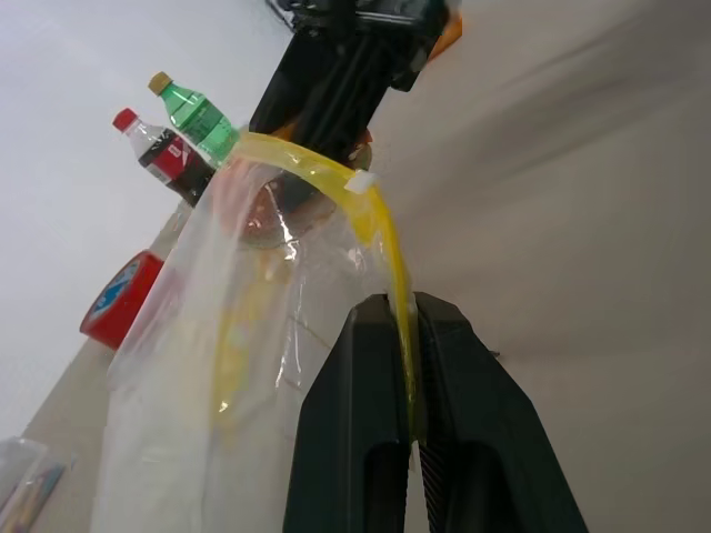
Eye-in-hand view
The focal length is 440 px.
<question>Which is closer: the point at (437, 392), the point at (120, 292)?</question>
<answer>the point at (437, 392)</answer>
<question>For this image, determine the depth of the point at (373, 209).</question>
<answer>about 9.5 centimeters</answer>
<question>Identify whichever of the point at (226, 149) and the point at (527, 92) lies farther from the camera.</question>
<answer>the point at (226, 149)</answer>
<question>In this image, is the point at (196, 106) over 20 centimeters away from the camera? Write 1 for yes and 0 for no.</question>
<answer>1</answer>
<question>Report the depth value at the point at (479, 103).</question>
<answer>about 29.9 centimeters</answer>
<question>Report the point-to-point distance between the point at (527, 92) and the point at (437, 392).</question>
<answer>about 25.6 centimeters</answer>
